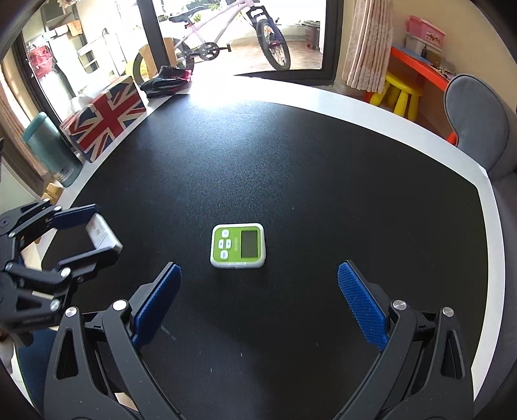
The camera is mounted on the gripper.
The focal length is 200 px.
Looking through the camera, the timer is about 171 millimetres away.
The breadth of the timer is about 48 millimetres.
